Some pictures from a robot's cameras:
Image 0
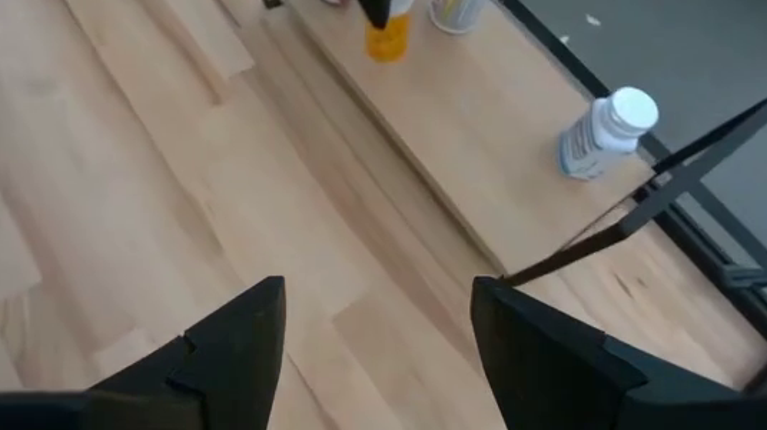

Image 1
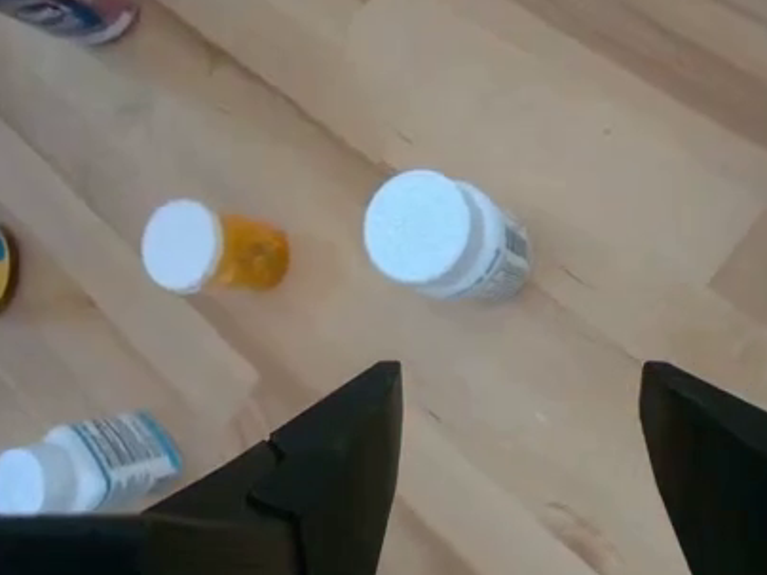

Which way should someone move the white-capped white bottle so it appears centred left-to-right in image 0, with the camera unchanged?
Left
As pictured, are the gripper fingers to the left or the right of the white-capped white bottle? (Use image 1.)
Right
